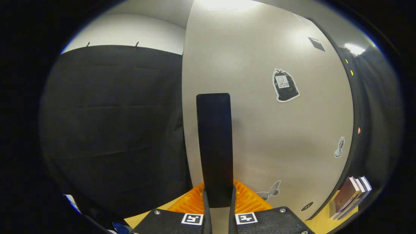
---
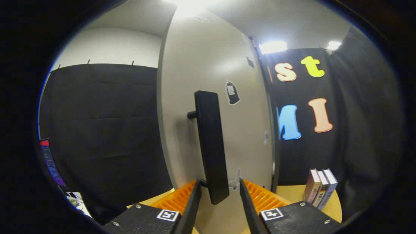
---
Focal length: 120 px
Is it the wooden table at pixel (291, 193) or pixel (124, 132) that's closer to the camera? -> The wooden table at pixel (291, 193).
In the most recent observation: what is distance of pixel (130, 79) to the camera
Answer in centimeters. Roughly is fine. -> About 108 cm.
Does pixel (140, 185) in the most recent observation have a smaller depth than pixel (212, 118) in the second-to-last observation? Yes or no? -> No.
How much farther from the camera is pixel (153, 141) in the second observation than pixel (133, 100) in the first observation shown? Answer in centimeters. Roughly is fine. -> 25 cm.
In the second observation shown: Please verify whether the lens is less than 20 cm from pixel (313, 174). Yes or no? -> No.
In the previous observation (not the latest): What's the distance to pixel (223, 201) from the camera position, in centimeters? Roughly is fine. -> About 11 cm.
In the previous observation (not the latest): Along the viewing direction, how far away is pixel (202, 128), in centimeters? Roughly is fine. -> About 11 cm.
